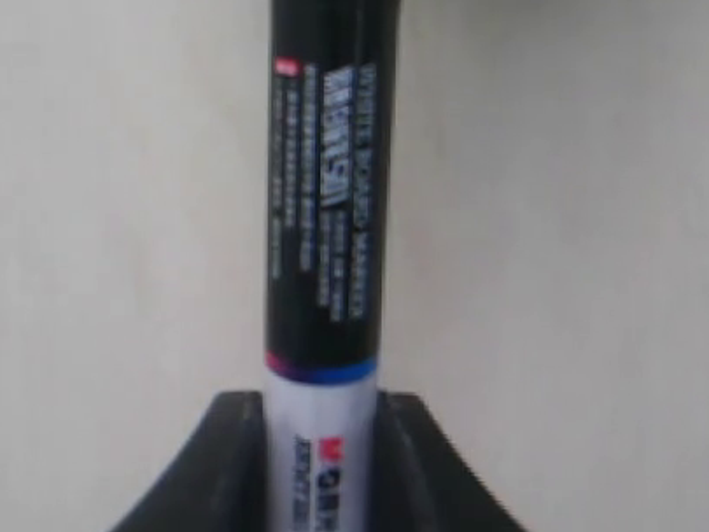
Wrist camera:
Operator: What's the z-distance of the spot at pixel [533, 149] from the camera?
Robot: The camera is separated from the spot at pixel [533, 149] by 14.4 cm.
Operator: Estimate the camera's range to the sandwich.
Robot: There isn't a sandwich in this view.
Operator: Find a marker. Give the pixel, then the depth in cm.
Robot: [324, 233], 9.1 cm
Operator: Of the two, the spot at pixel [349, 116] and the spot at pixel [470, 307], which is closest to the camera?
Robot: Of the spot at pixel [470, 307] and the spot at pixel [349, 116], the one nearer the lens is the spot at pixel [349, 116].
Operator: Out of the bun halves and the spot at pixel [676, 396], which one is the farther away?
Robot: This photo doesn't show any bun halves.
